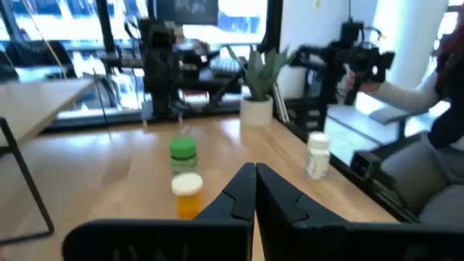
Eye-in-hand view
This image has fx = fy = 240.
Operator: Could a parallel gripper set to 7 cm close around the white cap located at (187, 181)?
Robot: yes
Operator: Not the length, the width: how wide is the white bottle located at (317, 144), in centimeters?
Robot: The white bottle located at (317, 144): about 4 cm.
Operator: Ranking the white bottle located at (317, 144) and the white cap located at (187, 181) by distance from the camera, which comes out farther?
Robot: Probably the white bottle.
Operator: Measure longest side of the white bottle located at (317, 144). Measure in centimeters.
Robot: Around 9 cm, longest side.
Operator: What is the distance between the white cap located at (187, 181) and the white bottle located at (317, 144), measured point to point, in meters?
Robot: My estimate is 0.25 m.
